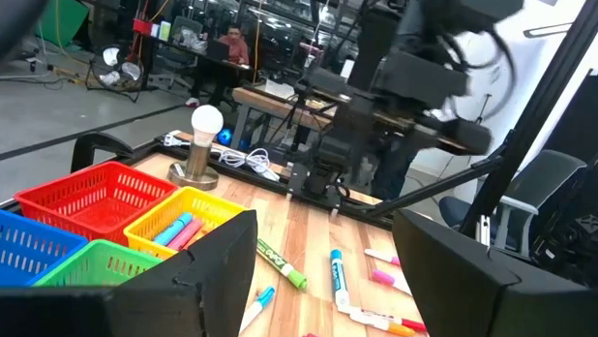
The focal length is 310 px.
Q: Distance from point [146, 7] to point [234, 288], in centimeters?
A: 507.6 cm.
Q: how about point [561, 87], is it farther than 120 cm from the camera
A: No.
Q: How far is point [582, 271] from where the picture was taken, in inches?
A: 27.7 in.
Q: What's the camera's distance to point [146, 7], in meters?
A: 4.184 m.
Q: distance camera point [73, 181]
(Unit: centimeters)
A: 40.4 cm.
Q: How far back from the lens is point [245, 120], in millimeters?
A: 2040 mm.
